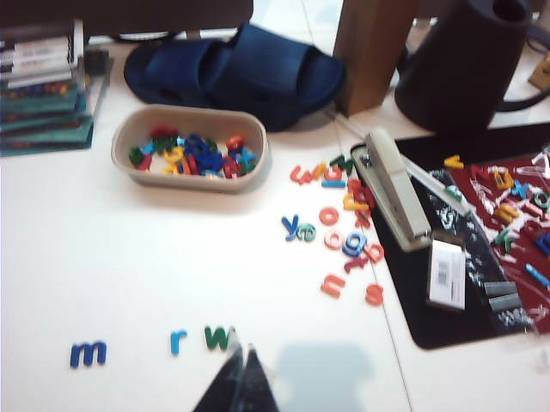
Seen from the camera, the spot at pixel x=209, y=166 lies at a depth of 51.5 cm.
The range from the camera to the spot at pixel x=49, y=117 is 53.2 cm.
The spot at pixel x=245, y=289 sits 44.5 cm from the camera.
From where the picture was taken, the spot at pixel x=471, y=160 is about 54.6 cm away.
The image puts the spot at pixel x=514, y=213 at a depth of 48.9 cm.
